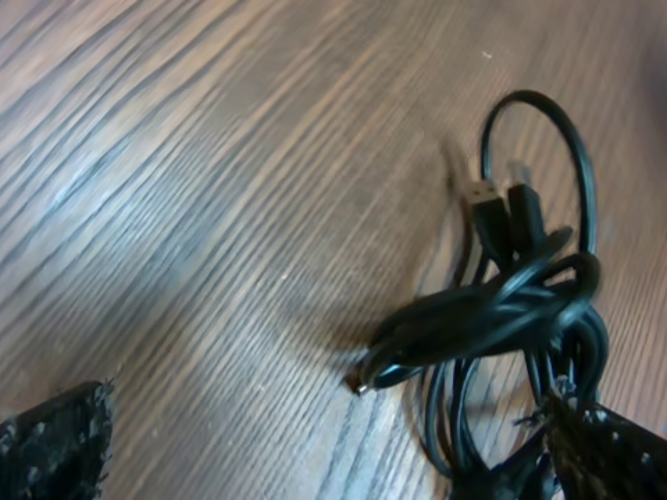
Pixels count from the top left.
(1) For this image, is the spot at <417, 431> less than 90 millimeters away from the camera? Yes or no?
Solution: no
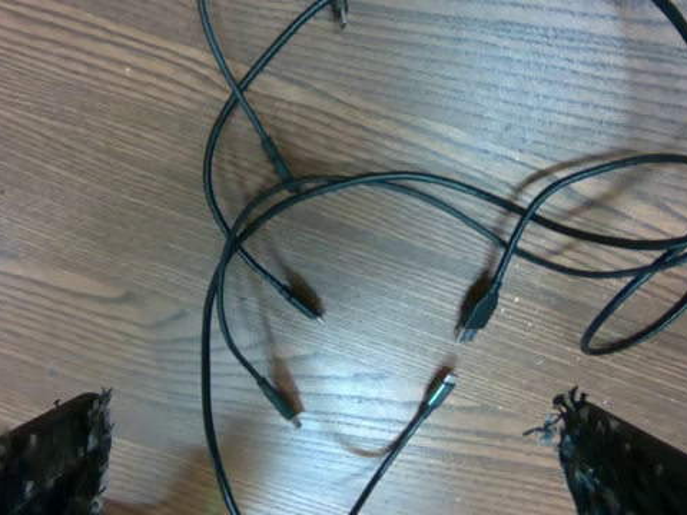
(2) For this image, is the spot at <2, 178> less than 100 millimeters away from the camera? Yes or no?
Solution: no
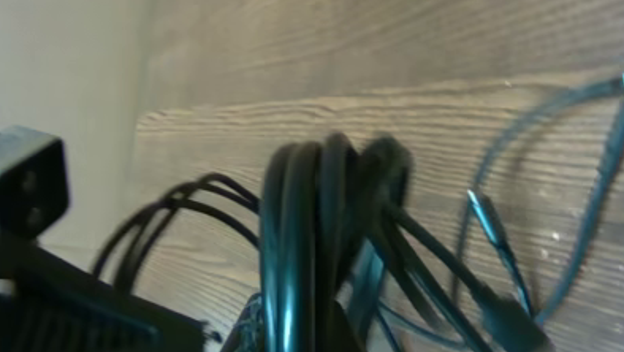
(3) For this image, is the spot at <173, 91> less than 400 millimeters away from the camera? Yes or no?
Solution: no
